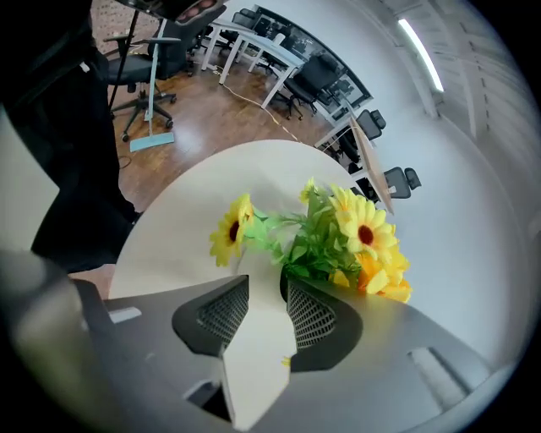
Prompt: Tell me the distance from the viewpoint to the spot at pixel (193, 235). Reply in plain English.
Response: Close to 14.3 cm.

Prompt: The spot at pixel (155, 179) or the spot at pixel (179, 221): which one is farther away from the camera? Reply in plain English.
Response: Probably the spot at pixel (155, 179).

Prompt: The spot at pixel (218, 130) is how far from the camera? Reply in plain English.
Response: About 103.4 cm from the camera.

Prompt: distance camera the spot at pixel (203, 117)
Reply in plain English.
Response: The camera is 97.4 cm from the spot at pixel (203, 117).

Prompt: Need depth of the spot at pixel (259, 312) from the camera. Reply in plain English.
Response: 15.7 cm.

Prompt: So how far away from us is the spot at pixel (266, 150) in this picture? Reply in plain English.
Response: Close to 24.5 cm.

